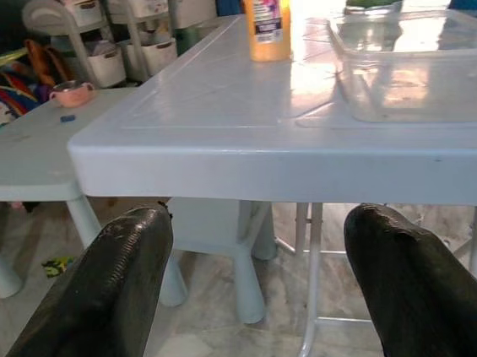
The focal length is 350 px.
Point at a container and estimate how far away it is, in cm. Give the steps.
Position in the image: (268, 16)
Edge pixels: (247, 30), (289, 30)
Size in the image = 289 − 247 = 42 px
True size ≈ 5.1 cm
Depth = focal length × true size ÷ size in the image = 350 × 5.1 ÷ 42 = 42.5 cm
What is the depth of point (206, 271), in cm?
110.2
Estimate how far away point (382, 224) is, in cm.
8.4
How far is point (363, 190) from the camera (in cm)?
23.4
